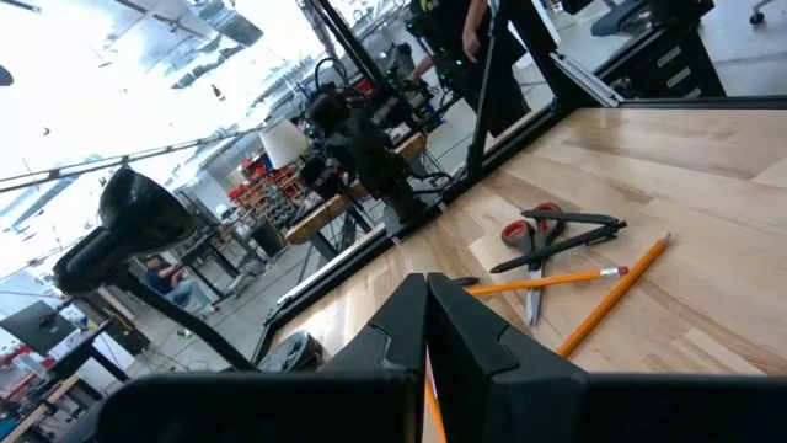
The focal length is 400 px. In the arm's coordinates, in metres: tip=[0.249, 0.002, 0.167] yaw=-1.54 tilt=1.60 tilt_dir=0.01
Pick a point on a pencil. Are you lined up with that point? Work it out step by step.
Pencil: pixel (581, 332)
Where the gripper would land if lowered vertically: below the image
Error right in the image ≈ 0.031 m
Error up in the image ≈ 0.175 m
Image right, in the arm's axes = (cos(yaw), sin(yaw)) = (cos(-1.54), sin(-1.54)) = (0.031, -1.000)
Image up, in the arm's axes = (-sin(yaw), cos(yaw)) = (1.000, 0.031)
Move = error right × image right + error up × image up = 0.031 × (0.031, -1.000) + 0.175 × (1.000, 0.031) = (0.176, -0.026) m
Target = tip + move = (0.249, 0.002) + (0.176, -0.026) = (0.425, -0.024) m
Distance to move = √(0.176² + (-0.026)²) = 0.178 m
Lined up (within 0.02 m)? 0.178 ≥ 0.02, so no
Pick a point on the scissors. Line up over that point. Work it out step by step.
Scissors: pixel (525, 238)
Where the gripper would land if lowered vertically: below the image
Error right in the image ≈ 0.048 m
Error up in the image ≈ 0.347 m
Image right, in the arm's axes = (cos(yaw), sin(yaw)) = (cos(-1.54), sin(-1.54)) = (0.031, -1.000)
Image up, in the arm's axes = (-sin(yaw), cos(yaw)) = (1.000, 0.031)
Move = error right × image right + error up × image up = 0.048 × (0.031, -1.000) + 0.347 × (1.000, 0.031) = (0.348, -0.037) m
Target = tip + move = (0.249, 0.002) + (0.348, -0.037) = (0.597, -0.035) m
Distance to move = √(0.348² + (-0.037)²) = 0.350 m
Lined up before the move (within 0.02 m)? 0.350 ≥ 0.02, so no
